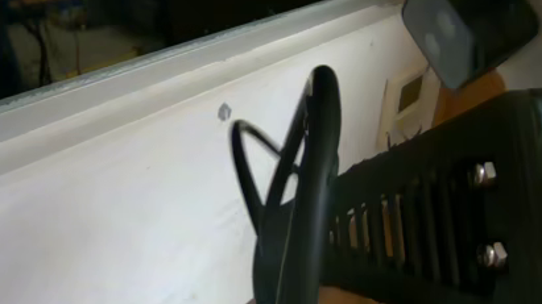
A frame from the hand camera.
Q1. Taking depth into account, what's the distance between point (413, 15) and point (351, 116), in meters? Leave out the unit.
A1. 0.489

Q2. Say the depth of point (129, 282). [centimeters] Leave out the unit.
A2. 44.8

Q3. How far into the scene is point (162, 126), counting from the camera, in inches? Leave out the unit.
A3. 15.8

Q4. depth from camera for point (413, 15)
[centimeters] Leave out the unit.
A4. 17.1

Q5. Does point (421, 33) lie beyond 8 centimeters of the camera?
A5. yes

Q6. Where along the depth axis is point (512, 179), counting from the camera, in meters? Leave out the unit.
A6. 0.101

